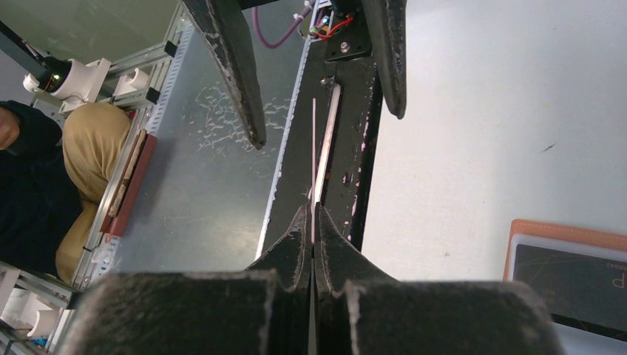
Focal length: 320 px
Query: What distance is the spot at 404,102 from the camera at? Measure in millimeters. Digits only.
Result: 124
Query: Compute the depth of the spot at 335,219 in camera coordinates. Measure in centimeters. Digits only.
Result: 37.1
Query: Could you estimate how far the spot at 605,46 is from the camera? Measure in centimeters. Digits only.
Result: 29.2
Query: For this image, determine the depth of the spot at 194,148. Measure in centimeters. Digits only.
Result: 55.5
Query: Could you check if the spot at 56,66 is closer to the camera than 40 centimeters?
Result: no
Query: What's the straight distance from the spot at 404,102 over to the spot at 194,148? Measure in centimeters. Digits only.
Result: 49.7
